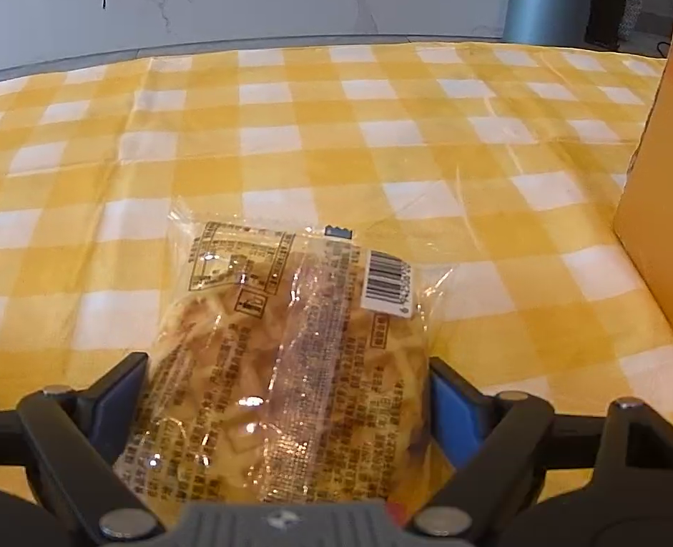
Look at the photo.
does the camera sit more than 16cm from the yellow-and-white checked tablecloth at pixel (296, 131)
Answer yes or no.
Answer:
yes
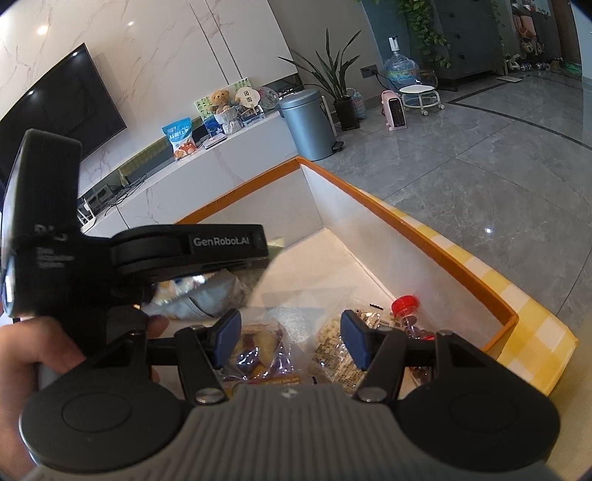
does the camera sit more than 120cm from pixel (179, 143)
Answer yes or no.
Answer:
yes
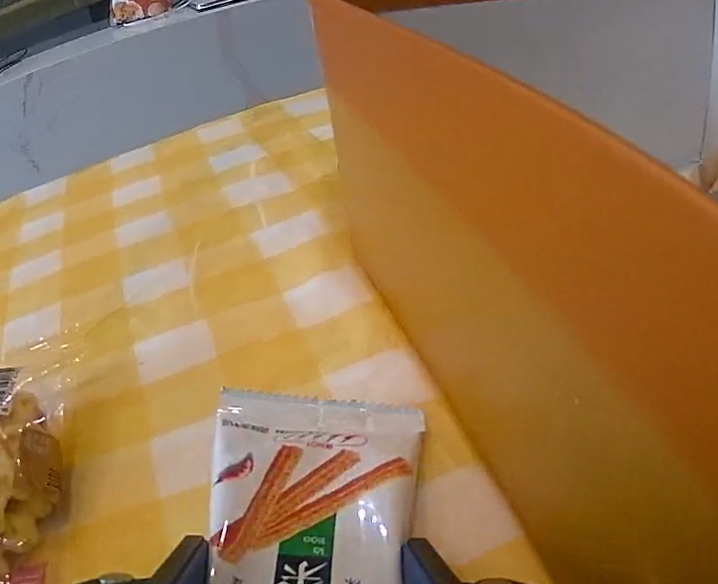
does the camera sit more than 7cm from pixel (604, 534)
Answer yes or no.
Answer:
yes
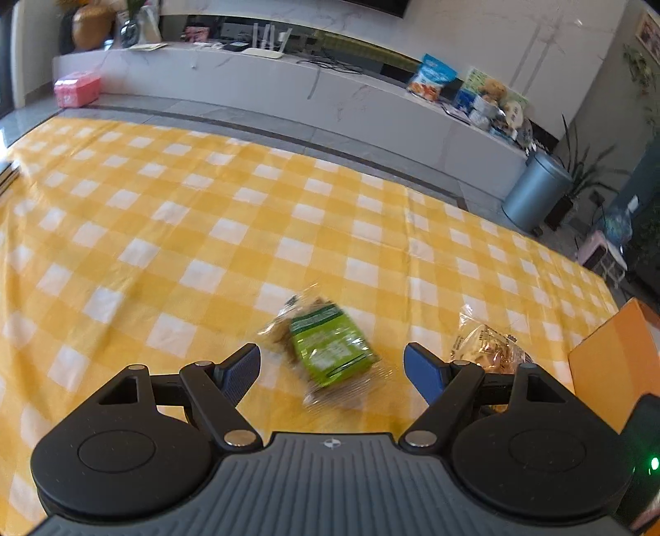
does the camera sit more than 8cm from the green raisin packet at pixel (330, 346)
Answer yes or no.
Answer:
yes
